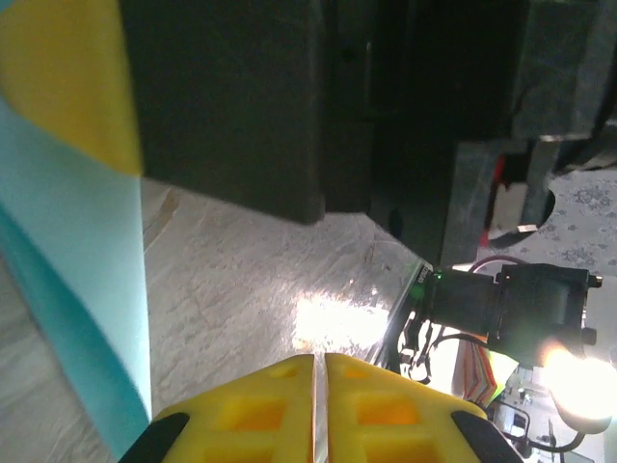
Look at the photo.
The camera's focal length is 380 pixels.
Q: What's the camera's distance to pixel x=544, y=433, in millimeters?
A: Roughly 3028 millimeters.
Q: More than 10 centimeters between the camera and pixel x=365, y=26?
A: No.
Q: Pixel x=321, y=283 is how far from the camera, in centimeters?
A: Roughly 21.8 centimeters.
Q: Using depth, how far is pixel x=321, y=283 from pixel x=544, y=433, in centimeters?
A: Roughly 373.4 centimeters.
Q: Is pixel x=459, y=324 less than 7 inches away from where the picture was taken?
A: No.
